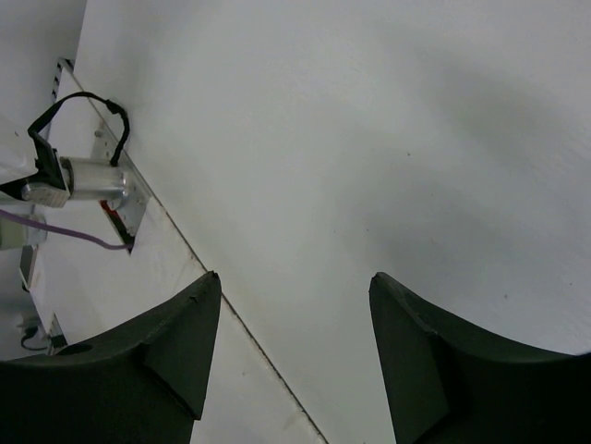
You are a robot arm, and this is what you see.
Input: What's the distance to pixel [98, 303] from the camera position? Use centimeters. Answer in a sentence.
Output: The distance from the camera to pixel [98, 303] is 69.0 cm.
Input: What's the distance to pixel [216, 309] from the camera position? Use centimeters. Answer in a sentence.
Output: The distance from the camera to pixel [216, 309] is 14.1 cm.
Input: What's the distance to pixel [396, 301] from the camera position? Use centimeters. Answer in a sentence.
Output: The distance from the camera to pixel [396, 301] is 11.0 cm.
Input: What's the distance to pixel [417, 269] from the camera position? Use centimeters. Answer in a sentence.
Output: The distance from the camera to pixel [417, 269] is 29.4 cm.
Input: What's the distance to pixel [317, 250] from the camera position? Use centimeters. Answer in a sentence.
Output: The distance from the camera to pixel [317, 250] is 35.7 cm.
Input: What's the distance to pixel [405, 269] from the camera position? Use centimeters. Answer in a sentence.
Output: The distance from the camera to pixel [405, 269] is 30.1 cm.
